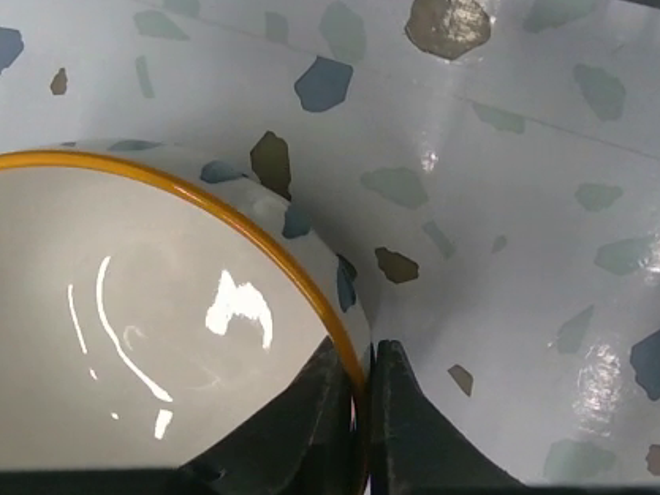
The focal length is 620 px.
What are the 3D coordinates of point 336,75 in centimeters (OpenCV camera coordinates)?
(0.2, -4.1, 14.8)

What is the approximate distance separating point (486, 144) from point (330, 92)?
0.131 ft

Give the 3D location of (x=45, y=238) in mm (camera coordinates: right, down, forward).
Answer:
(-73, -2, 167)

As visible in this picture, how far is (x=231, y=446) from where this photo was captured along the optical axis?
0.09m

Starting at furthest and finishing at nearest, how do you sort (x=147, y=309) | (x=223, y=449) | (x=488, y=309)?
(x=147, y=309) → (x=488, y=309) → (x=223, y=449)

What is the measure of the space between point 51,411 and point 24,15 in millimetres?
107

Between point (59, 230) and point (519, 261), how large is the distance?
4.63 inches

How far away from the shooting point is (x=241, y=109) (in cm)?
16.0

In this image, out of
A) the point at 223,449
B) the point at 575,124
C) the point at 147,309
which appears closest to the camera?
the point at 223,449

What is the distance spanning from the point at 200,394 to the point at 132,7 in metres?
0.11

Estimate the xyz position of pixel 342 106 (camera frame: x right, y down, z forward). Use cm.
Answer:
(0.3, -3.4, 15.0)

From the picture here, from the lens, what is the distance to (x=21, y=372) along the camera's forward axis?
0.18 metres

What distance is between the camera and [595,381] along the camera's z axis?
6.02 inches

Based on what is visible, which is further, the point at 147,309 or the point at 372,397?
the point at 147,309

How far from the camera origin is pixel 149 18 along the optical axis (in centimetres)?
15.9

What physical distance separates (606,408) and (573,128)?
2.93 inches

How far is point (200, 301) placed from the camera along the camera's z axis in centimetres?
17.5

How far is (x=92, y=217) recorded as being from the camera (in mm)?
167

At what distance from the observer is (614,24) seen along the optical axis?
0.12 m

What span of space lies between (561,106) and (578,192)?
0.02 m

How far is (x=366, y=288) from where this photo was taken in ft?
0.54

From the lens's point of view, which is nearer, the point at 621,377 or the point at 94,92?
the point at 621,377

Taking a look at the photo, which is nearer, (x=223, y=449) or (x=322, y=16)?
(x=223, y=449)
